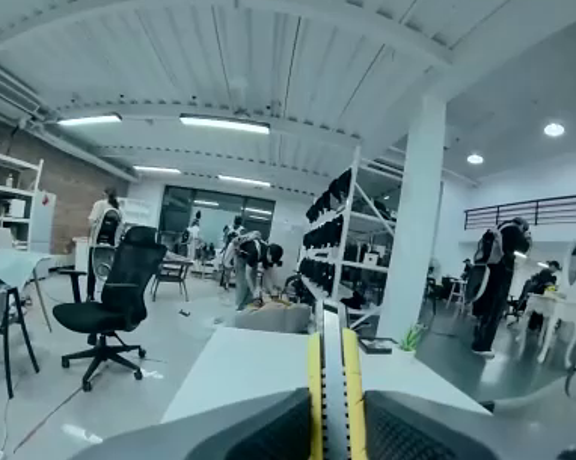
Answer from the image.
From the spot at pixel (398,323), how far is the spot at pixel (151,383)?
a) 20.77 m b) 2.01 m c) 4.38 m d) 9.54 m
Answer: b)
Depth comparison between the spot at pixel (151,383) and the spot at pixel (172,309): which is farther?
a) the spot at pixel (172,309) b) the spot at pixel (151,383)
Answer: a)
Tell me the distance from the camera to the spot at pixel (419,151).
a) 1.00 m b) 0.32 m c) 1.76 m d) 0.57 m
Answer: c)
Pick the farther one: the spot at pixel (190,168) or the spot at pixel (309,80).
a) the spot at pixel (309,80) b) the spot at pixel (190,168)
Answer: b)
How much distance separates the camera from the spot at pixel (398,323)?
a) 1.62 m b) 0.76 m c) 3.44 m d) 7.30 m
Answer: a)
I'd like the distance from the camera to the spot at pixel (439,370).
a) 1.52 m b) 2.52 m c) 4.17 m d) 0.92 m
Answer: a)
